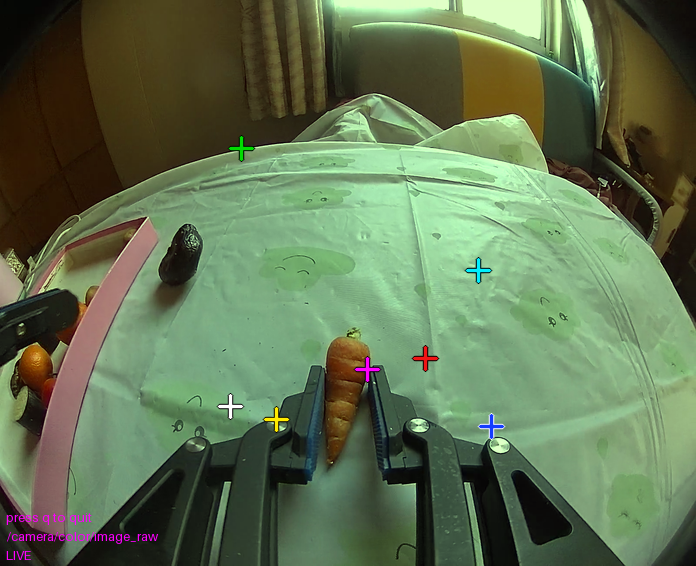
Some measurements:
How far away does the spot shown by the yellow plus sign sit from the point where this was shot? Around 0.080 m.
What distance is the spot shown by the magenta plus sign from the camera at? 0.117 m, roughly.
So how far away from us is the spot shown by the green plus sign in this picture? It's about 1.027 m away.
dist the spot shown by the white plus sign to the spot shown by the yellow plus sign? ~0.055 m
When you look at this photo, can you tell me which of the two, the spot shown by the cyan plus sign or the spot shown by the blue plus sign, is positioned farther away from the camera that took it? The spot shown by the cyan plus sign is more distant.
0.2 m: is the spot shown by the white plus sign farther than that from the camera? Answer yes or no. no
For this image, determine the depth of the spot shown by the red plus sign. It's 0.133 m away.
